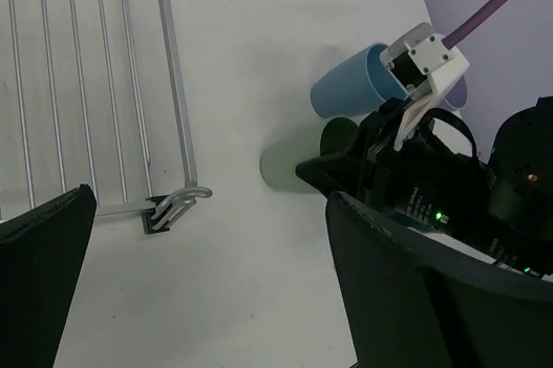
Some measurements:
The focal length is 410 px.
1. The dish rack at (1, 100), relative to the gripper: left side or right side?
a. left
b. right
a. left
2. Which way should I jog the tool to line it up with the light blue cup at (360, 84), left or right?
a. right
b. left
a. right
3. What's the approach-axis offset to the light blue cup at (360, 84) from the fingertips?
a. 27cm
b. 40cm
a. 27cm
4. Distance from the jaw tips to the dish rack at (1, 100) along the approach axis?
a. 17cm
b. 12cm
a. 17cm
